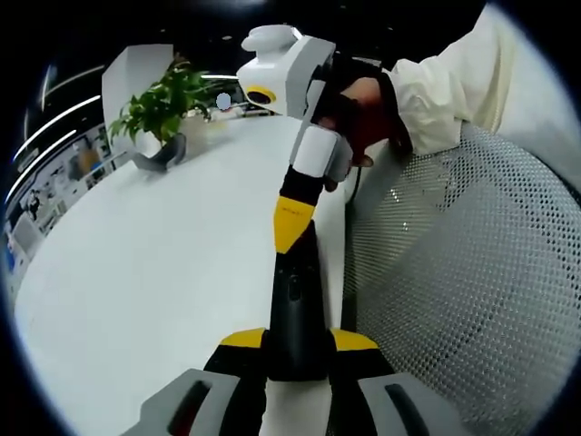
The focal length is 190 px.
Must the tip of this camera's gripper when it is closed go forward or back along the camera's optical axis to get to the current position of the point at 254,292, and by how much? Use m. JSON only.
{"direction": "forward", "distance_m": 0.026}

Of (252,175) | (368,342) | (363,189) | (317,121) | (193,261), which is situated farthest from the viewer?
(252,175)

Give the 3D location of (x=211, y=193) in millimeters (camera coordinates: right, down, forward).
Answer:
(-146, -65, 285)

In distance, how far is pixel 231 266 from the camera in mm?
171

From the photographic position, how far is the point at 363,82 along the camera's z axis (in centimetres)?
9.7

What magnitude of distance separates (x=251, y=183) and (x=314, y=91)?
229 millimetres

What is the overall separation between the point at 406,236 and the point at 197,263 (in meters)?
0.20

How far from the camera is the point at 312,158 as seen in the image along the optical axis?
10.5 cm

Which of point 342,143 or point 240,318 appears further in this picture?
point 240,318

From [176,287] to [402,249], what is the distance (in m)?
0.21

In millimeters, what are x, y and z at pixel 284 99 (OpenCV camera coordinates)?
(-13, -109, 129)

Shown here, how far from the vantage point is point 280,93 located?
12.2 cm

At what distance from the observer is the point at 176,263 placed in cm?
17.2

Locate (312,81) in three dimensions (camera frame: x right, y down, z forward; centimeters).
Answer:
(0.8, -9.4, 9.2)

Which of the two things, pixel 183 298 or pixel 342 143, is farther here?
pixel 183 298

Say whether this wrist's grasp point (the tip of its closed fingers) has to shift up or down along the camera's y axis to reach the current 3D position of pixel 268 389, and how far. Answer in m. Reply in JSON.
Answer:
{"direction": "down", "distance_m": 0.049}

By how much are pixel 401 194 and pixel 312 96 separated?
0.395 ft

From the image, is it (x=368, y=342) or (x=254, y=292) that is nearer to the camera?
(x=368, y=342)

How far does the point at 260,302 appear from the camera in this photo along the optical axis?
143mm

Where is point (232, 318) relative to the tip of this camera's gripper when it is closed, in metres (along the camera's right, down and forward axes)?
(-0.049, 0.015, 0.007)

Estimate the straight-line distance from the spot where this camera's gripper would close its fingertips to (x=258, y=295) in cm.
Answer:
4.0

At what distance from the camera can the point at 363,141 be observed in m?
0.14

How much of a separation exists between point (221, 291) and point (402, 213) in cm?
17.4

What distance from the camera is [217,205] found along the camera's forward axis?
0.833 feet

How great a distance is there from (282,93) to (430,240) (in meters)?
0.16

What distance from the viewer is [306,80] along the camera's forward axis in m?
0.10

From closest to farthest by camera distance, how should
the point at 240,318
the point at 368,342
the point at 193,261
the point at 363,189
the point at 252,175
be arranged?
the point at 368,342
the point at 240,318
the point at 193,261
the point at 363,189
the point at 252,175
